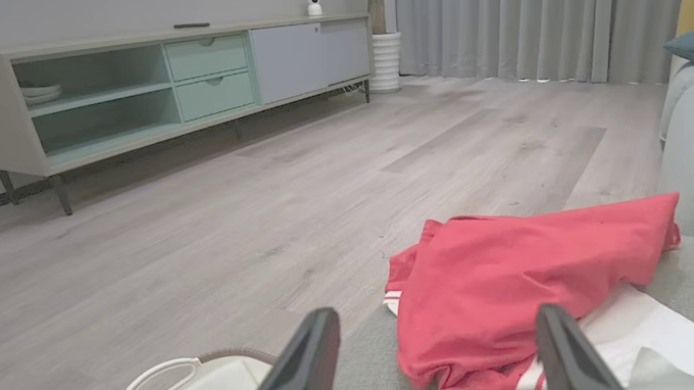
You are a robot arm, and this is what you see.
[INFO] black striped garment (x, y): Not in this picture
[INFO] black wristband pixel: Can't see any black wristband
